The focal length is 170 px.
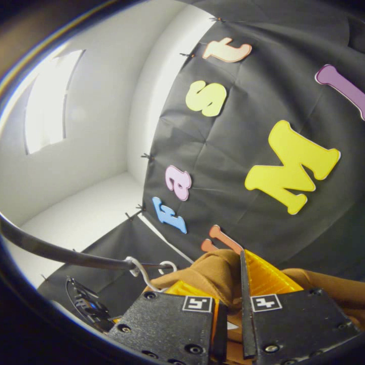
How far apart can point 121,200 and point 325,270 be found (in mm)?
2024

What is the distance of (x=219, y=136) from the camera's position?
710mm

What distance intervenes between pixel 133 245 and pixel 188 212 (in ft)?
1.844

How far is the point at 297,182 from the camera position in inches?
19.49

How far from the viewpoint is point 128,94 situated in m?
1.761

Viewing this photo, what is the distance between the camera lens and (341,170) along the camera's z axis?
36.0 cm

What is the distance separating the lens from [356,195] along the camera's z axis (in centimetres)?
32.6

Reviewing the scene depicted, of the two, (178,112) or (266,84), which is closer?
(266,84)

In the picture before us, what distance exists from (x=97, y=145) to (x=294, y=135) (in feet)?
7.055

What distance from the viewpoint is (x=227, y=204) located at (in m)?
0.768

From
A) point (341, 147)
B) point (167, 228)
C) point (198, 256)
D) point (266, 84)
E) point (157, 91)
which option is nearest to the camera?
point (341, 147)

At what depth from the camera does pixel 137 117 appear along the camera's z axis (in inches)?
71.02

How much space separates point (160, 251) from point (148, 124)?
137.7 cm

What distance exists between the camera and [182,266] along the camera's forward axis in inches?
40.04

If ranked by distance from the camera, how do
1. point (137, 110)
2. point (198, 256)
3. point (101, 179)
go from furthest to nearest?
point (101, 179), point (137, 110), point (198, 256)

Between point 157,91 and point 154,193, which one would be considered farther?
point 157,91

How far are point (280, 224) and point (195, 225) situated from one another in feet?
1.711

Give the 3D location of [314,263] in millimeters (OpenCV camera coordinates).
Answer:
(572, 442, 486)

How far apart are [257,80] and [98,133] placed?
1.939m

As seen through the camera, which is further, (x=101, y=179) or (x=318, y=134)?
(x=101, y=179)

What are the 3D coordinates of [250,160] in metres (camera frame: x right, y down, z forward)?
(0.275, -0.105, 0.624)

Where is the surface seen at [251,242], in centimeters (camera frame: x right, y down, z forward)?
(33.0, 34.7, 71.8)

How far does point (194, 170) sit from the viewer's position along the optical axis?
865 mm
